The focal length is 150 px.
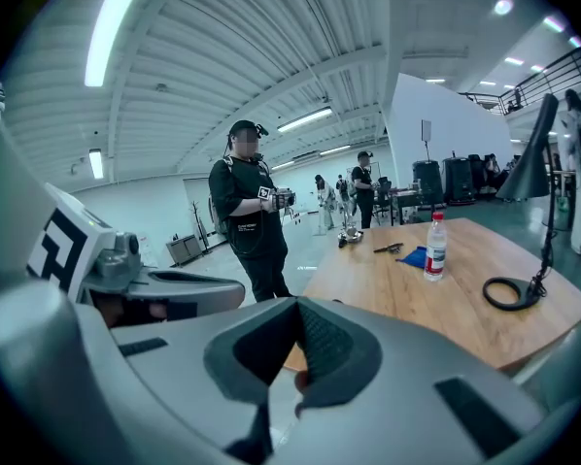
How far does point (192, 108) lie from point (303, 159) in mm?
3854

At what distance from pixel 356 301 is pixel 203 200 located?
5252 mm

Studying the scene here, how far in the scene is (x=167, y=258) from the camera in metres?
3.437

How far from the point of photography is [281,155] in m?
4.925

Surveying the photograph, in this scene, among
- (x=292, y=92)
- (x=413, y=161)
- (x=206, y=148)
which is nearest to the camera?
(x=292, y=92)

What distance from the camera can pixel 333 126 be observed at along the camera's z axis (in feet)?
11.850

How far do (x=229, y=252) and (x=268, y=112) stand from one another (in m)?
3.616

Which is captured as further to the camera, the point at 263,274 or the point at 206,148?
the point at 206,148

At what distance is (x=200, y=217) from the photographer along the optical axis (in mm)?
4316

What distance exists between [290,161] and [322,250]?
3.645 meters

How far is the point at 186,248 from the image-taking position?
11.866 feet

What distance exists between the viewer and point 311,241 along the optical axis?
11.580 feet

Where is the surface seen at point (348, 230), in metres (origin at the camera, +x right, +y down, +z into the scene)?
(0.319, -0.009, 0.777)

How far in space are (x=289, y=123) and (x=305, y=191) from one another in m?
2.802

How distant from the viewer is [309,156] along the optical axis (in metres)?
4.766

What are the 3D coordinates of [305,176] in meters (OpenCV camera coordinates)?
(0.544, -2.045, 5.078)

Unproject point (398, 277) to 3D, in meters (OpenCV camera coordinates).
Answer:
(0.391, 0.166, 0.450)

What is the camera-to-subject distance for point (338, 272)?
0.605 meters

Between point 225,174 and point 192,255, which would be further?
point 192,255

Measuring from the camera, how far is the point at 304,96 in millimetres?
2105

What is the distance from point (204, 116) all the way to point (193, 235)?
313.8 centimetres

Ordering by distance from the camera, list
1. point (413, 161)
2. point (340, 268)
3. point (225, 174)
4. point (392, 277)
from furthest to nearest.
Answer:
point (413, 161), point (225, 174), point (340, 268), point (392, 277)
